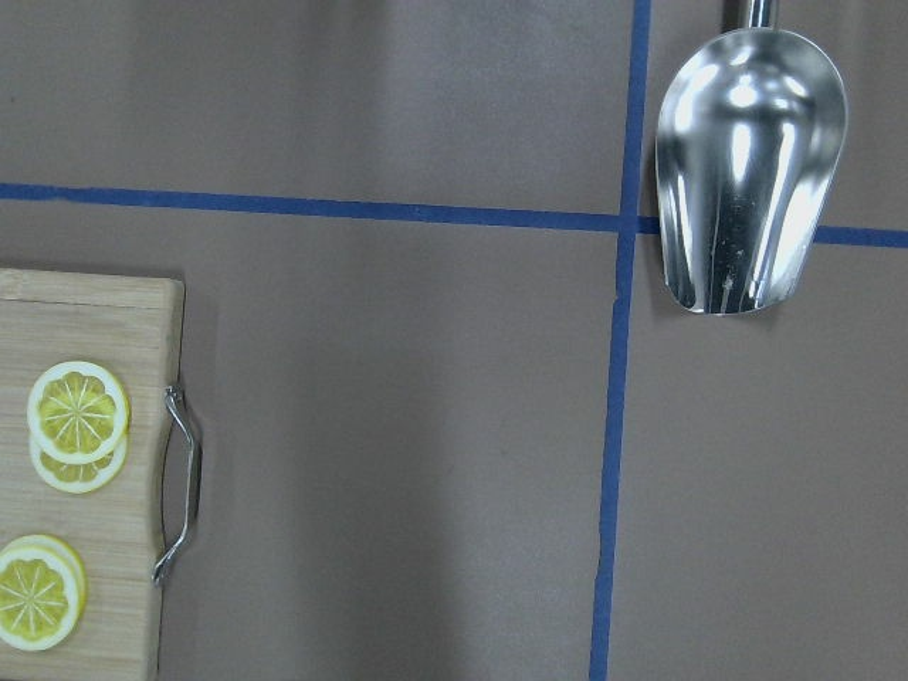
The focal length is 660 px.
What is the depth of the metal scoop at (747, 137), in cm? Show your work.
Real span ≈ 15.7 cm
Opposite edges: (690, 311), (784, 30)
Apparent span = sqrt((784 - 690)^2 + (311 - 30)^2) = 296 px
Depth = focal length * real span / apparent span = 660 * 15.7 / 296 = 35.0 cm
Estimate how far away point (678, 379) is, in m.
0.381
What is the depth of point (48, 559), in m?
0.375
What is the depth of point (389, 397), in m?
0.390
